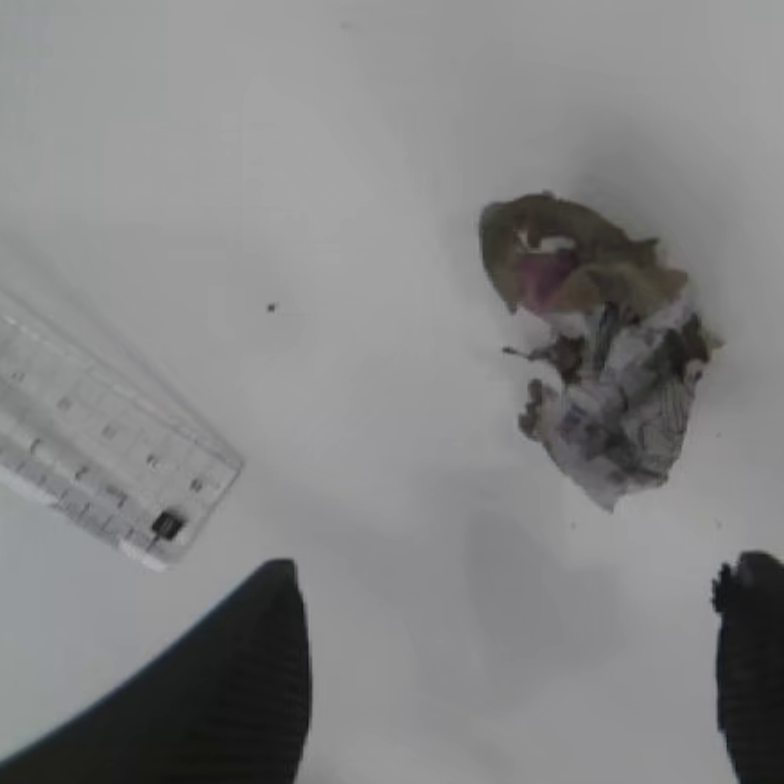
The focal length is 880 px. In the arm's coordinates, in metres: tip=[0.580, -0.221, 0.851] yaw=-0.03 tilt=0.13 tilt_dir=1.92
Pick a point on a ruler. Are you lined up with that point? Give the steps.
Ruler: at (36, 411)
Where the gripper would land: (517, 428)
Offset right in the picture ≈ -0.097 m
Offset up in the picture ≈ 0.004 m
Picture right, in the arm's axes = (cos(yaw), sin(yaw)) = (cos(-0.03), sin(-0.03)) = (1.000, -0.030)
Picture up, in the arm's axes = (-sin(yaw), cos(yaw)) = (0.030, 1.000)
Move = offset right × picture right + offset up × picture up = -0.097 × (1.000, -0.030) + 0.004 × (0.030, 1.000) = (-0.097, 0.007) m
Target = tip + move = (0.580, -0.221) + (-0.097, 0.007) = (0.483, -0.214) m
Distance to move = √((-0.097)² + 0.007²) = 0.097 m
Lined up (within 0.02 m)? 0.097 ≥ 0.02, so no
